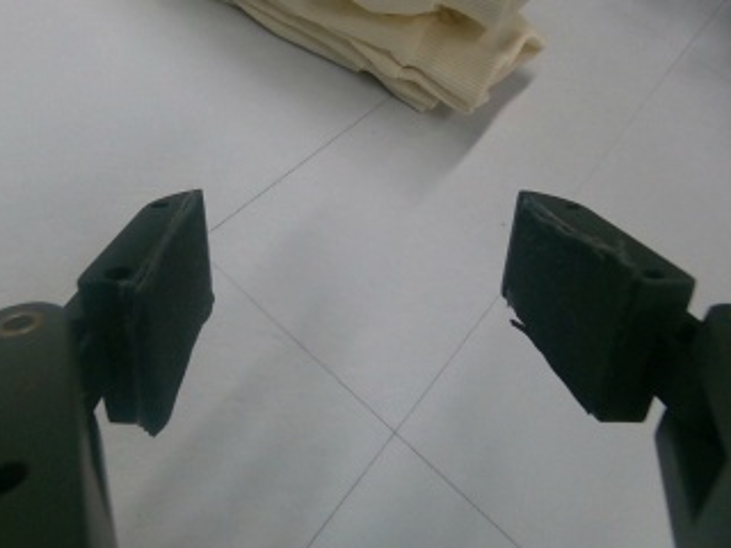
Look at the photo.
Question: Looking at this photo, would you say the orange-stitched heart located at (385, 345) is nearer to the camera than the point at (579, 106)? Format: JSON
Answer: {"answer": null}

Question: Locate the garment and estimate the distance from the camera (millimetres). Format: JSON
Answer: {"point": [414, 44], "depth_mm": 219}

